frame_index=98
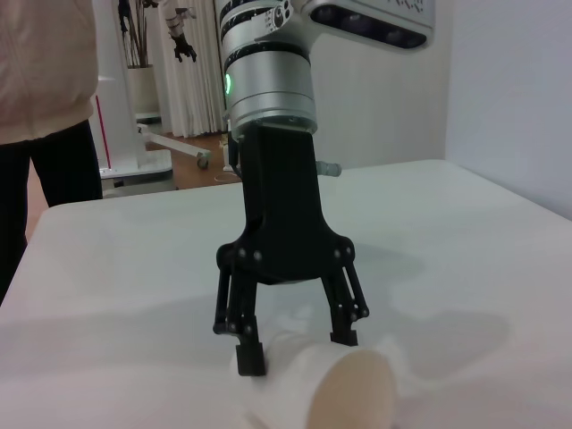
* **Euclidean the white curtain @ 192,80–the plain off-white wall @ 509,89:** 288 centimetres
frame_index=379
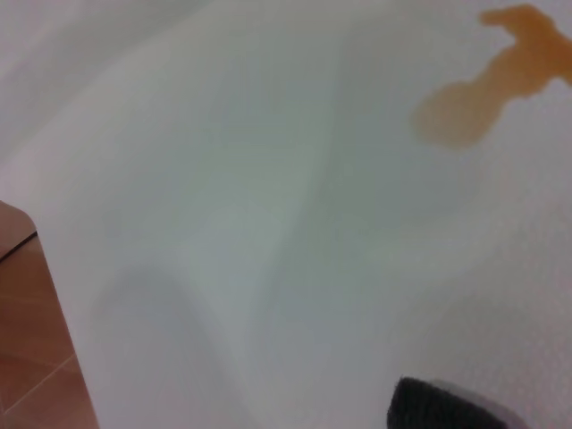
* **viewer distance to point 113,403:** 28 centimetres
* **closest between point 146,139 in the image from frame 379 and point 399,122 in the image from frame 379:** Point 399,122 in the image from frame 379
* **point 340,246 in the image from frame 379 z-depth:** 26 centimetres
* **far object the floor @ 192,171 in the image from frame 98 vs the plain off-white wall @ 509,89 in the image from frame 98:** The floor
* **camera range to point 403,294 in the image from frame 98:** 49 centimetres
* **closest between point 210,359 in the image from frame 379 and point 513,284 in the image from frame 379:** Point 513,284 in the image from frame 379
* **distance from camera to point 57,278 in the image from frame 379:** 33 centimetres
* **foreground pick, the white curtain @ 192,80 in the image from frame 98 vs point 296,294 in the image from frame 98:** Point 296,294 in the image from frame 98
